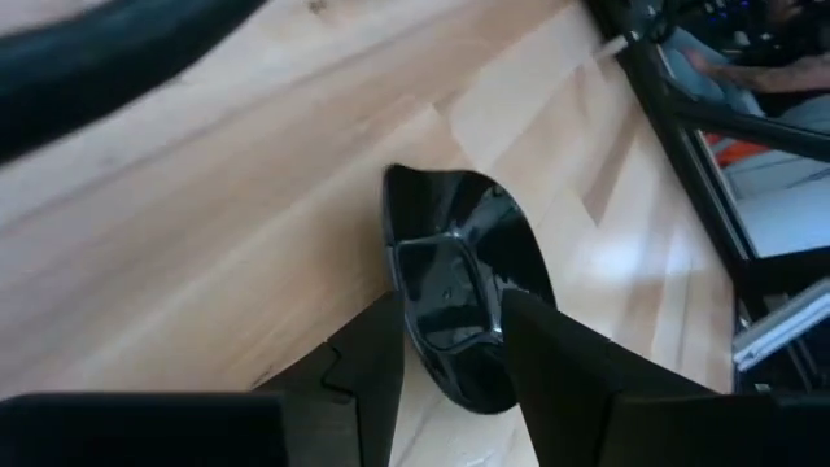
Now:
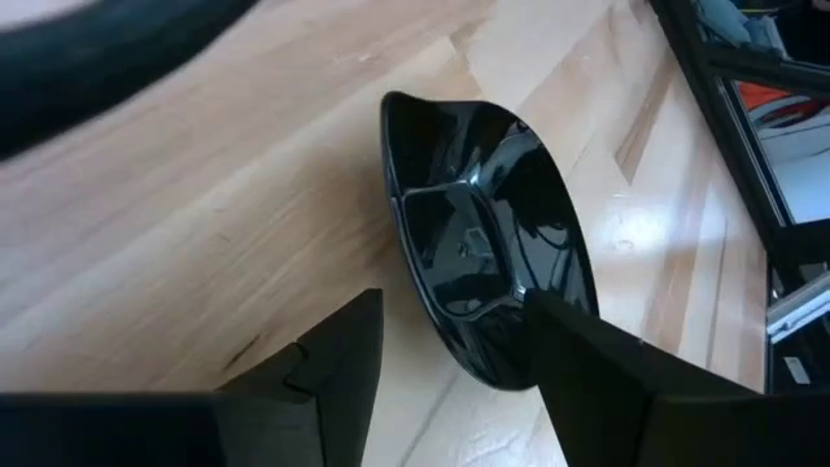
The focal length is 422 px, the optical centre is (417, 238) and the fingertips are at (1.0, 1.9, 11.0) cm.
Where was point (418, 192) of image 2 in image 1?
[409, 243]
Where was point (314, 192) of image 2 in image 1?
[321, 246]
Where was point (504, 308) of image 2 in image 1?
[482, 344]
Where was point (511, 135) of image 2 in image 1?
[489, 197]
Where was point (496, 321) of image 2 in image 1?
[473, 354]
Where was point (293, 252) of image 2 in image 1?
[302, 296]
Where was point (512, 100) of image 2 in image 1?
[489, 157]
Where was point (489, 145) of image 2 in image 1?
[470, 205]
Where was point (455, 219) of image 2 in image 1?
[441, 266]
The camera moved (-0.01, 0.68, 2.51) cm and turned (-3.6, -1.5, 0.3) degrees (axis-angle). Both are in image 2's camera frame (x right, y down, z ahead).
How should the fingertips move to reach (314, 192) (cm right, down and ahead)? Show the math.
In image 1: (321, 246)
Lens distortion: small
Without the rotation = (321, 246) rotated by (3.6, 1.5, -0.3) degrees = (332, 220)
Parallax in y = 220 - 192 = 28 px
Pixels from centre = 220 - 238 = -18 px
Depth = (focal length × move down - pixels from centre × move ahead) / parallax = (422 × 0.68 - (-18) × 2.51) / 28 = (286.96 - (-45.18)) / 28 = 332.14 / 28 = 11.9 cm
Right of the camera = (x - centre x) × depth / focal length = (314 - 417) × 11.9 / 422 = -2.9 cm
Down from the camera = (y - centre y) × depth / focal length = (192 - 238) × 11.9 / 422 = -1.3 cm
Offset = (right, down, depth) - fingertips = (-2.9, -1.3, 11.9) - (1.0, 1.9, 11.0) = (-3.9, -3.2, 0.9) cm
Between the fingers? no
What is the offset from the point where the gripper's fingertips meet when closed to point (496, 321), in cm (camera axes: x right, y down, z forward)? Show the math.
In image 1: (473, 354)
Lens distortion: small
Without the rotation = (473, 354) rotated by (3.6, 1.5, -0.3) degrees = (484, 326)
Parallax in x = 484 - 496 = -12 px
Pixels from centre = 484 - 417 = 67 px
Depth = (focal length × move right - pixels from centre × move ahead) / parallax = (422 × (-0.01) - 67 × 2.51) / (-12) = (-4.22 - 168.17) / (-12) = -172.39 / (-12) = 14.4 cm
Right of the camera = (x - centre x) × depth / focal length = (496 - 417) × 14.4 / 422 = 2.7 cm
Down from the camera = (y - centre y) × depth / focal length = (321 - 238) × 14.4 / 422 = 2.8 cm
Offset = (right, down, depth) - fingertips = (2.7, 2.8, 14.4) - (1.0, 1.9, 11.0) = (1.7, 0.9, 3.4) cm
Between the fingers? no
